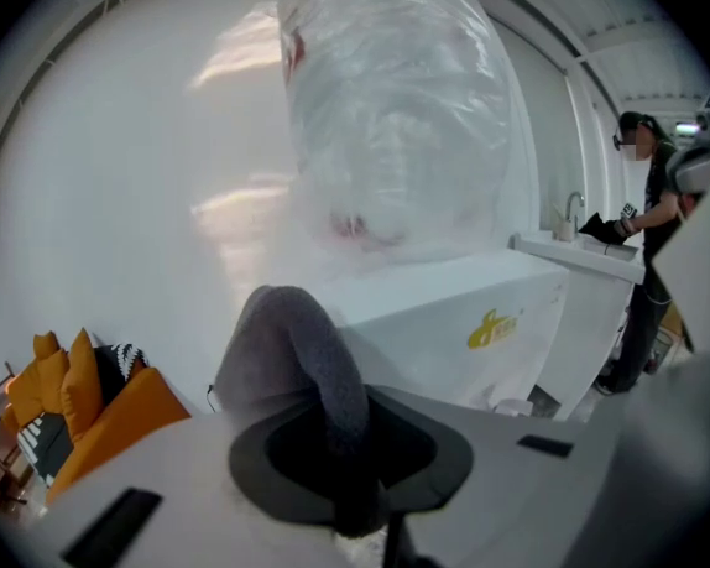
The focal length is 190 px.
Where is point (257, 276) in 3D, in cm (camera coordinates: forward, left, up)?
(52.0, 29.0, 2.4)

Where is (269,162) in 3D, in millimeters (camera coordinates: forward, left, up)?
(461, 245, 354)

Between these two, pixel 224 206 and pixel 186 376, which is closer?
pixel 224 206

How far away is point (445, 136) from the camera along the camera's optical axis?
0.486 metres

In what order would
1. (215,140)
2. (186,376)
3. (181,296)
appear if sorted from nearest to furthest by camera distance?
(215,140), (181,296), (186,376)

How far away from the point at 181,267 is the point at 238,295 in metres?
0.207

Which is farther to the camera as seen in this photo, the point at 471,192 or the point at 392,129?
the point at 471,192

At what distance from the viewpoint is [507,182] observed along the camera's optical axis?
573mm

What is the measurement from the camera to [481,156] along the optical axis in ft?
1.724

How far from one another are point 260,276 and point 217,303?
179mm

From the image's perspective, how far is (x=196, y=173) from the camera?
40.1 centimetres

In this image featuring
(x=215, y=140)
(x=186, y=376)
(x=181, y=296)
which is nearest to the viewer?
(x=215, y=140)

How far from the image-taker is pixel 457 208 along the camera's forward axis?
0.558 metres

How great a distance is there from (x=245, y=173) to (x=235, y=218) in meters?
0.134

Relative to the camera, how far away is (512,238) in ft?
2.068

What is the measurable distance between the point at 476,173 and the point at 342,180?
476mm

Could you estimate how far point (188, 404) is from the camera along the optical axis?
1.829 ft

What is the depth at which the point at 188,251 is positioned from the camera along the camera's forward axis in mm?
447

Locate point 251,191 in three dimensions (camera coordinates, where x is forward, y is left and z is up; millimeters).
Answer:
(467, 294, 271)

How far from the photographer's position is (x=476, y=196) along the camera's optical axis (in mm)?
562

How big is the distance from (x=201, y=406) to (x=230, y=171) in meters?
0.921

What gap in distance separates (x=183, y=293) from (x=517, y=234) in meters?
1.232
